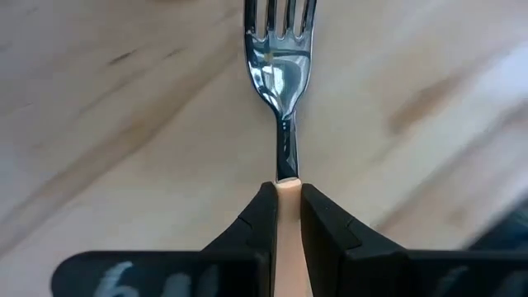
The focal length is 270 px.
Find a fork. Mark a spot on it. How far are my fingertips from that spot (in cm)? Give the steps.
Where the fingertips would meet: pixel (290, 197), depth ≈ 11.0 cm
Fork: pixel (277, 54), depth ≈ 9.8 cm
Forward = object depth − fingertip depth = 9.8 − 11.0 = -1.2 cm
Right of the fingertips ≈ -0.6 cm
Down from the fingertips ≈ -5.5 cm
Distance = √(forward² + right² + down²) = √((-1.2)² + (-0.6)² + (-5.5)²) = 5.7 cm
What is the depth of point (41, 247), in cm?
9.7
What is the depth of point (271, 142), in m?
0.114
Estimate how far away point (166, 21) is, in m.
0.083
